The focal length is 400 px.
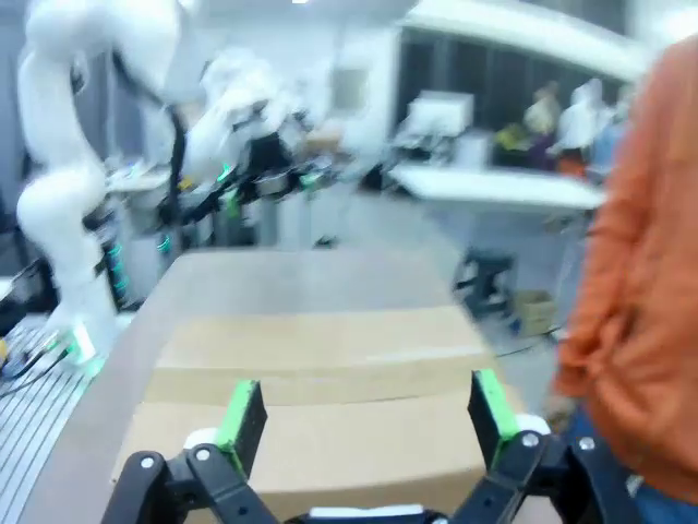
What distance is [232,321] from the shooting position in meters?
0.431

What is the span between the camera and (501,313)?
2368 millimetres

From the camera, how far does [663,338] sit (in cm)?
35.5

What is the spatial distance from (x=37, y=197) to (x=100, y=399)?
1.196 ft

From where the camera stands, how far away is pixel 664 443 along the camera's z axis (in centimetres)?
33.8

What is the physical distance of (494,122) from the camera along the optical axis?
490.6 centimetres

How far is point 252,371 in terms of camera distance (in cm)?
35.9

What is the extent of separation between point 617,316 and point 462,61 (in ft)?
16.869

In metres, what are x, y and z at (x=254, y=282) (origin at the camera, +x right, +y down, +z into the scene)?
(-0.189, 0.022, 0.765)

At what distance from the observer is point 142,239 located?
6.603 ft

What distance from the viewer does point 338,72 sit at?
15.343 feet

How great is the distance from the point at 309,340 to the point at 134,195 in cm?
203.7

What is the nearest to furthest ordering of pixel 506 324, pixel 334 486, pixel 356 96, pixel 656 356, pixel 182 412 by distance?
pixel 334 486, pixel 182 412, pixel 656 356, pixel 506 324, pixel 356 96

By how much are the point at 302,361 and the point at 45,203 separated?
0.538 metres

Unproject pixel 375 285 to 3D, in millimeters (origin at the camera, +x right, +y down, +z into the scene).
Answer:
(49, 28, 767)

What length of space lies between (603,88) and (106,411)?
643.1cm

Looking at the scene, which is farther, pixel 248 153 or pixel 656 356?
pixel 248 153

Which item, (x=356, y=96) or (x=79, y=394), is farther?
(x=356, y=96)

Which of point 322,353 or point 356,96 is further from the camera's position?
point 356,96

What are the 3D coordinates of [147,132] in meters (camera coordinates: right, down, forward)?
(-2.438, -1.662, 4.125)

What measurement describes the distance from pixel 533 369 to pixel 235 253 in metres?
1.670

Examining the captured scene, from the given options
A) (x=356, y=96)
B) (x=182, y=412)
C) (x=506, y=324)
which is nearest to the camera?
(x=182, y=412)

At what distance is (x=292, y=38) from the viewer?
446.9 centimetres
